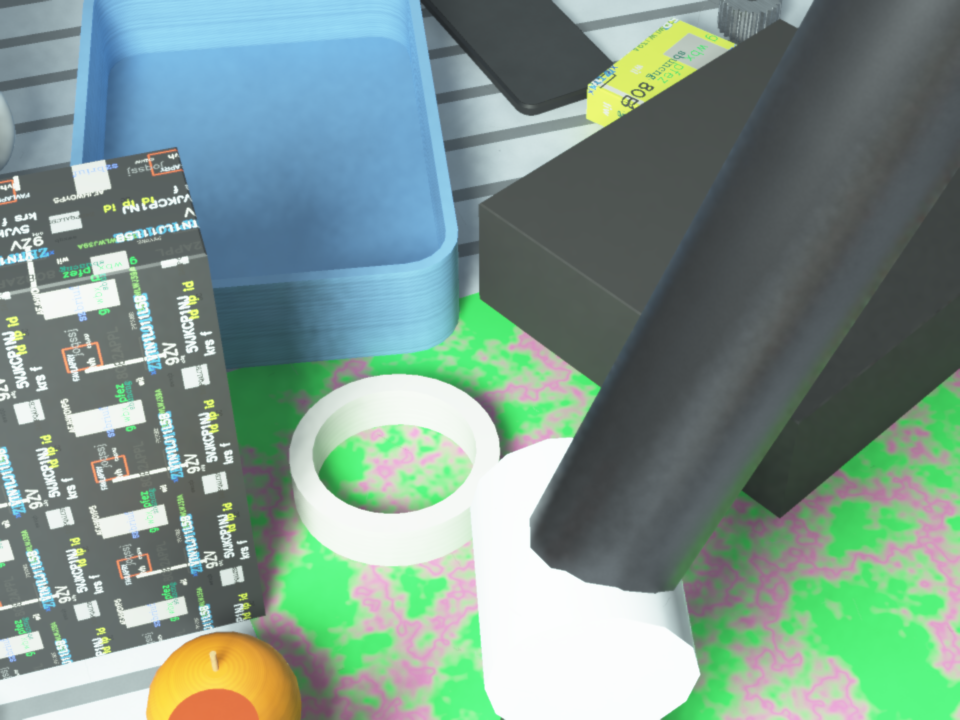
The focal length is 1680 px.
The bin at pixel (289, 163) and point (888, 149): which one is nearer to the camera?
Options: the bin at pixel (289, 163) | point (888, 149)
point (888, 149)
Camera-to-point (134, 239) range?
Options: 6019 millimeters | 1283 millimeters | 592 millimeters | 2779 millimeters
592 millimeters
What depth does the camera see point (886, 321) at?
Options: 774 millimeters | 492 millimeters
774 millimeters
Of point (65, 449) and point (413, 306), is the latter farther from the camera?
Options: Yes | No
Yes
Please tell me whether point (814, 64) or point (574, 248) is farther from the camera.
Options: point (574, 248) | point (814, 64)
point (574, 248)
Give me the direct distance from point (886, 321) to point (134, 239).
Options: 181 millimeters | 360 millimeters
360 millimeters
Could you work out the distance between point (65, 449) and the bin at pixel (289, 163)?
Options: 53 millimeters | 190 millimeters | 358 millimeters | 100 millimeters
358 millimeters
